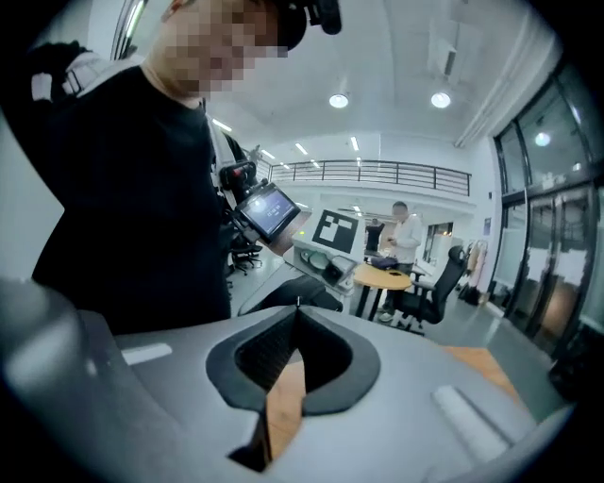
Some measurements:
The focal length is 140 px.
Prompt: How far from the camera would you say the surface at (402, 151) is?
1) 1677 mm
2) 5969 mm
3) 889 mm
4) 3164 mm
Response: 4)

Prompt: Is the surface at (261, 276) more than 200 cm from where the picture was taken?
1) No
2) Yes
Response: 2)

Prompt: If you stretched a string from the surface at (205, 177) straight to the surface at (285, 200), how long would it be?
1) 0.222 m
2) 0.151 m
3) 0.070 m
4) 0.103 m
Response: 2)

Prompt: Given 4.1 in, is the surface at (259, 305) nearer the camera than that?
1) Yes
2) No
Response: 2)

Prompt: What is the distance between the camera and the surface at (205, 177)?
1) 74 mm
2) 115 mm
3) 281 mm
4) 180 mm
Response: 4)

